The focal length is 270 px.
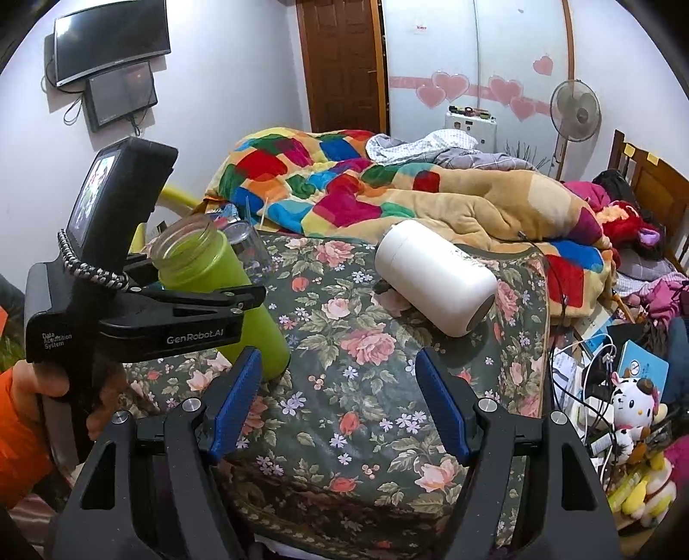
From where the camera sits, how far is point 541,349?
307 mm

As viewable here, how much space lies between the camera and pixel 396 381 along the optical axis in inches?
10.24

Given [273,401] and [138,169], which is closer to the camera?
[138,169]

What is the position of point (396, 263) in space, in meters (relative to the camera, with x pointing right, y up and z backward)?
(0.068, 0.024, -0.294)

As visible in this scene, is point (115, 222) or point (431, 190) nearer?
point (115, 222)

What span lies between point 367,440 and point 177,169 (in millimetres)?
1719

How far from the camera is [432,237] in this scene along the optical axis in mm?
284

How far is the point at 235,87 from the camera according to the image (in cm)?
153.9

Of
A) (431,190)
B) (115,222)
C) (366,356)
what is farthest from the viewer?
(431,190)

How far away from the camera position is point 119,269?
8.5 centimetres

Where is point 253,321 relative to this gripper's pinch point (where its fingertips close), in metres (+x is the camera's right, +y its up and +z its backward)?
(-0.071, 0.005, -0.089)

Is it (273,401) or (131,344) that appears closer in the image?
(131,344)

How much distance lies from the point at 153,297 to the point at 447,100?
223.7cm

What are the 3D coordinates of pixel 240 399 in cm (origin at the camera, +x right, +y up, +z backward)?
(-3.5, -4.2, -8.6)

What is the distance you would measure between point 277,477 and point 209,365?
0.162 m

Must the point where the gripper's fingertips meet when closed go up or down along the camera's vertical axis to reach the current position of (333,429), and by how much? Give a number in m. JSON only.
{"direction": "down", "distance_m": 0.104}

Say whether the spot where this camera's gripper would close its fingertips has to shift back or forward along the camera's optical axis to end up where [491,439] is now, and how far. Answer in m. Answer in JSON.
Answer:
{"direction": "back", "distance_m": 0.072}

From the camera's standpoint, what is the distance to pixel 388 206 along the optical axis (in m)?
0.677

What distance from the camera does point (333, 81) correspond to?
2.204m

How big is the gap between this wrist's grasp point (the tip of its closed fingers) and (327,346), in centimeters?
17.5

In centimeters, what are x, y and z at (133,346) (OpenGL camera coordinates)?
(-8.5, -2.6, -8.6)

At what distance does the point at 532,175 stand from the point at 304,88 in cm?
276.6

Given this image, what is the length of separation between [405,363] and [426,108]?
2119 millimetres

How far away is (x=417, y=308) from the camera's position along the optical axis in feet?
0.971

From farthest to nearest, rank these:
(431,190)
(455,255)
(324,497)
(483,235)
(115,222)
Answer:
1. (431,190)
2. (483,235)
3. (455,255)
4. (324,497)
5. (115,222)

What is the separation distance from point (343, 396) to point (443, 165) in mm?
757

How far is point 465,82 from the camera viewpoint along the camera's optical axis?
4.562 feet
